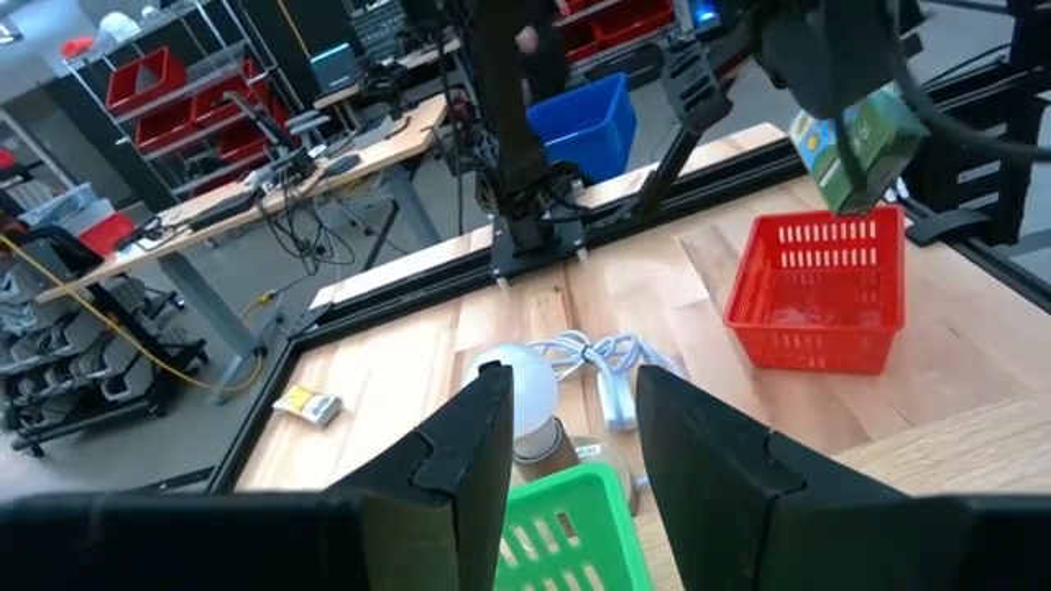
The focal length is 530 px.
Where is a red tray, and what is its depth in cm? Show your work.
Location: (158, 66)
Edges: (106, 98), (180, 62)
Apparent size = √((180 - 106)² + (98 - 62)²) = 82 px
Physical size ≈ 65.1 cm
Distance from the camera = focal length · physical size / apparent size = 530 · 65.1 / 82 = 420.8 cm
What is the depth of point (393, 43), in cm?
410.1
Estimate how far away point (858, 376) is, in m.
0.382
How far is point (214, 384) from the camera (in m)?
2.692
